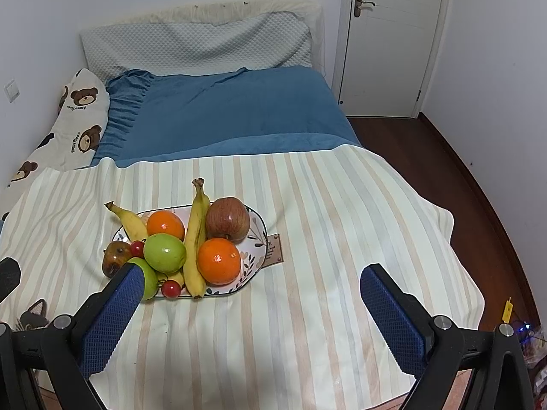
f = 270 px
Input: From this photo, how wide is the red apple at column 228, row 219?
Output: Just about 6.5 centimetres.
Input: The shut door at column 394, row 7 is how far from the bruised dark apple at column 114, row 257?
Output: Best guess: 205.5 centimetres.
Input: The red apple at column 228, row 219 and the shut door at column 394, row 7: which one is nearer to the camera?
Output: The red apple is nearer.
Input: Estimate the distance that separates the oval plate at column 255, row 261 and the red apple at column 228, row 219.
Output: The distance is about 7.4 centimetres.
